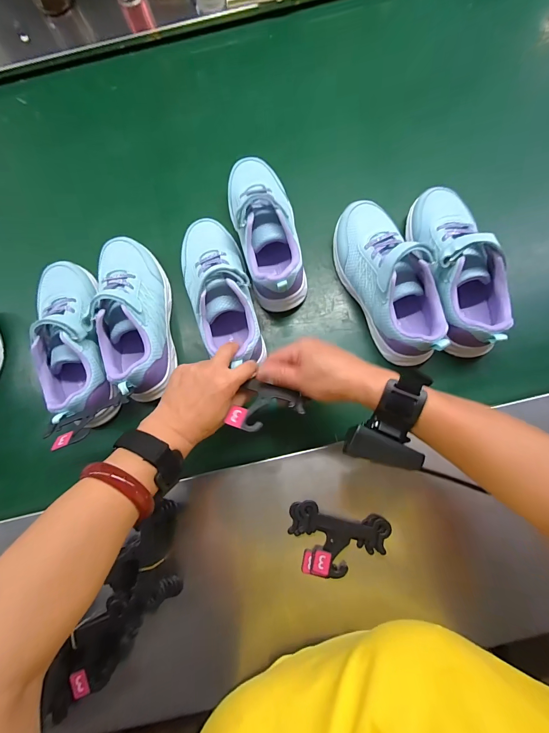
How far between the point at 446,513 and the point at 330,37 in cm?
82.9

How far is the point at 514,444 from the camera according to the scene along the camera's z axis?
0.829ft

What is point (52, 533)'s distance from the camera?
0.750 feet

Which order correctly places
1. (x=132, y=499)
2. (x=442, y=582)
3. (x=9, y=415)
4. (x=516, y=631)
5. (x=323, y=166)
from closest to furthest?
(x=132, y=499), (x=516, y=631), (x=442, y=582), (x=9, y=415), (x=323, y=166)

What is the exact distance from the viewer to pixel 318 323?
0.468 meters

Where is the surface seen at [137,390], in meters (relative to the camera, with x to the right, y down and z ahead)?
(-0.173, 0.030, 0.408)

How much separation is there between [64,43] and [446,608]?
1.204 meters

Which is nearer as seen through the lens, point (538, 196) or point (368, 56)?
point (538, 196)

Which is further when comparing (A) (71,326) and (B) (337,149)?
(B) (337,149)

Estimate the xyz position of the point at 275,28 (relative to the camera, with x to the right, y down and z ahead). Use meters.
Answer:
(0.002, -0.630, 0.600)

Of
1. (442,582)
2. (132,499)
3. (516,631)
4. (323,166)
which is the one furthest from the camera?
(323,166)

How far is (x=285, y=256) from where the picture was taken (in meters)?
0.452

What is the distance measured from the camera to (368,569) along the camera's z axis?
0.471 m

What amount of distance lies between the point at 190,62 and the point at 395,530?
2.915 feet

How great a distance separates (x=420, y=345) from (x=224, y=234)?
304 mm

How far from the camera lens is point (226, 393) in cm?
34.1

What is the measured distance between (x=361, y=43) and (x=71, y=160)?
0.576 meters

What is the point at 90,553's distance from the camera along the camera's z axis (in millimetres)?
235

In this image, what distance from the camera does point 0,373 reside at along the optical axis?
1.599ft

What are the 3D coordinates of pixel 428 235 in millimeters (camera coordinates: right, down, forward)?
(207, -177, 434)

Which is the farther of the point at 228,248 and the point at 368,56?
the point at 368,56

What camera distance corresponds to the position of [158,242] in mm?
514

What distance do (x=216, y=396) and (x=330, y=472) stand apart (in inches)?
10.16
